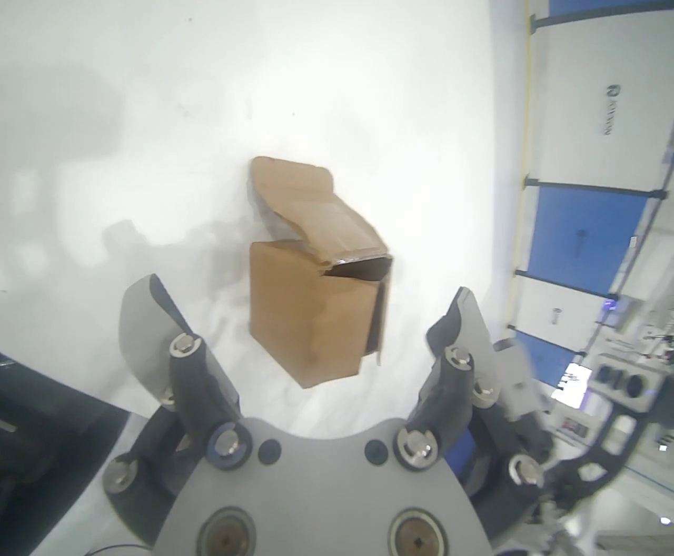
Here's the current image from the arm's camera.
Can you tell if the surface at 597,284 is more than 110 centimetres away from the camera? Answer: Yes.
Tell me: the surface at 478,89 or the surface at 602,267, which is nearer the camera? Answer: The surface at 478,89.
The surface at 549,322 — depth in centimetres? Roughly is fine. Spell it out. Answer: Three hundred sixty centimetres.
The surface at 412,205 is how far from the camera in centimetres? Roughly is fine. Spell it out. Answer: Thirty-two centimetres.
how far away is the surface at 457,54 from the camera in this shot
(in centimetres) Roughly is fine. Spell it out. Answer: Twenty-nine centimetres.
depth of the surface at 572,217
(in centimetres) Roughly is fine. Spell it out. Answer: Two hundred fifty-four centimetres.
